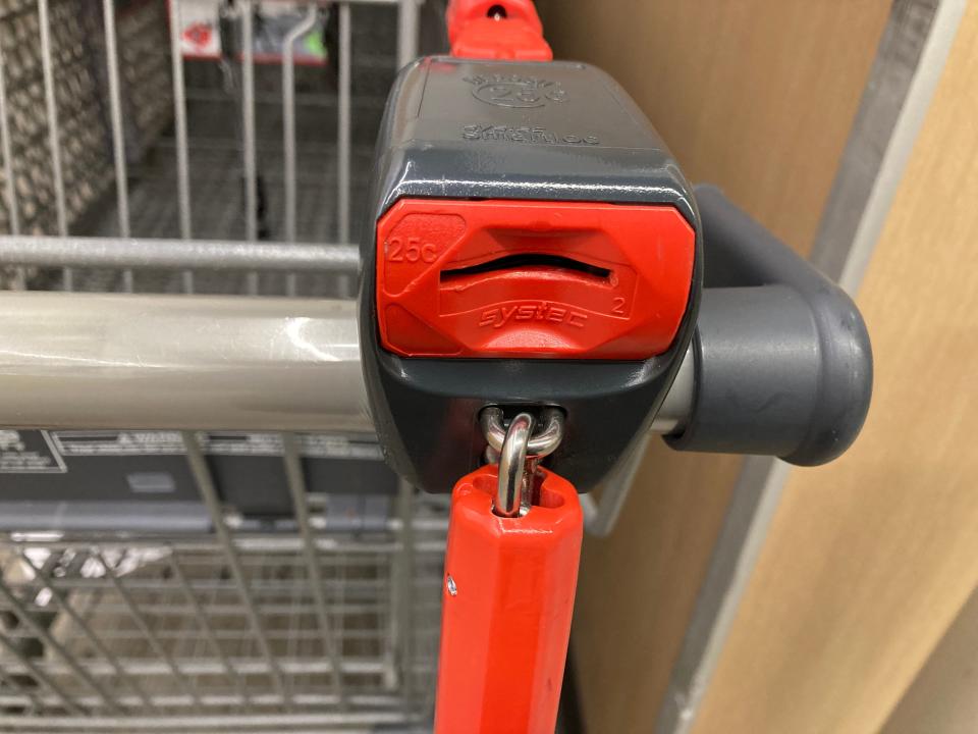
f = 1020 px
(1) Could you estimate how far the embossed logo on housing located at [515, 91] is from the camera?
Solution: That's 7.1 in.
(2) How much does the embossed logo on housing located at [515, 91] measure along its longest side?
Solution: Around 0.7 in, longest side.
